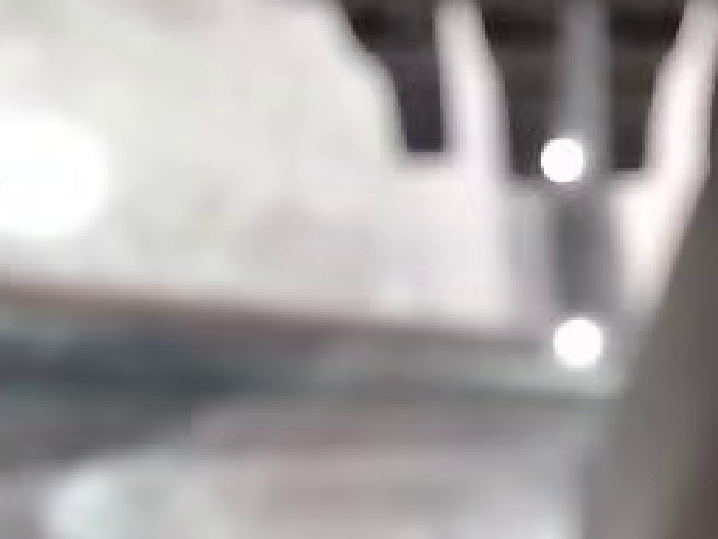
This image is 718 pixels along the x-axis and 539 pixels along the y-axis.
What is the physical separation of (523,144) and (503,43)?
3.6 cm

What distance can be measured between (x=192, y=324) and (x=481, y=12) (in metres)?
0.145

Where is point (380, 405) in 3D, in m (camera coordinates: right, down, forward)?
(0.007, 0.039, 0.250)

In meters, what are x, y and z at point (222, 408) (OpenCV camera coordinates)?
(-0.033, 0.035, 0.233)

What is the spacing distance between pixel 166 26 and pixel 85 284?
41.8cm

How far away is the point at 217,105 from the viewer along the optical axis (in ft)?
2.014

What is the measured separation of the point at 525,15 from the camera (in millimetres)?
111

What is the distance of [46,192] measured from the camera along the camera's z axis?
0.546 m

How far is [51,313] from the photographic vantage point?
8.85 inches

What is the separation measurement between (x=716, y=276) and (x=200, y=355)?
0.619 ft

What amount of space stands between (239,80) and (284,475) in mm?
438

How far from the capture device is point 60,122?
564 mm

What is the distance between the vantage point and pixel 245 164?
23.96 inches

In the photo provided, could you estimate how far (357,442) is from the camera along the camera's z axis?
24.4cm

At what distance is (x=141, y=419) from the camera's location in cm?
22.5

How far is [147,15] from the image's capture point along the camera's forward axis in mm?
612

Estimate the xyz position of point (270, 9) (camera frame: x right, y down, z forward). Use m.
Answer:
(-0.061, -0.191, 0.656)
